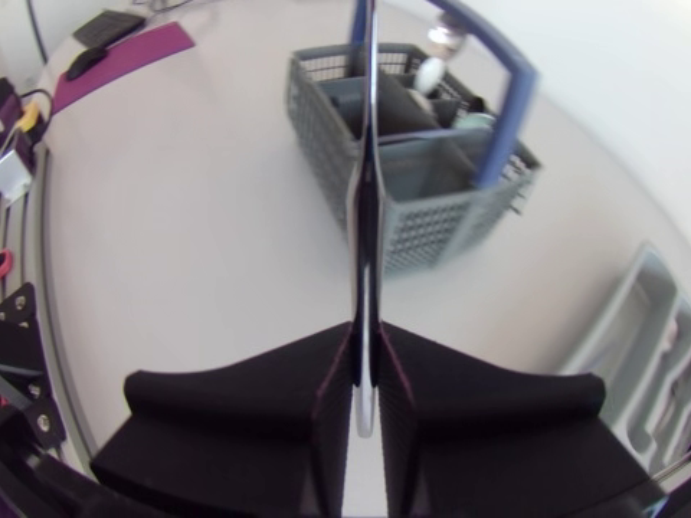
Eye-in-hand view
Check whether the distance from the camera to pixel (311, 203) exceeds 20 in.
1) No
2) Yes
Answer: 1
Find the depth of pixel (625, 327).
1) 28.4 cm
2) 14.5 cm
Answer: 1
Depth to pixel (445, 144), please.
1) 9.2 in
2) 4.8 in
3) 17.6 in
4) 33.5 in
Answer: 1
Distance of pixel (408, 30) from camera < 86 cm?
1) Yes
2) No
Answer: 1
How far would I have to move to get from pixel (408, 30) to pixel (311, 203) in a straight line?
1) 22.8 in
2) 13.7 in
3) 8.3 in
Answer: 1
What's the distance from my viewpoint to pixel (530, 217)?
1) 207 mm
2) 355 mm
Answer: 2
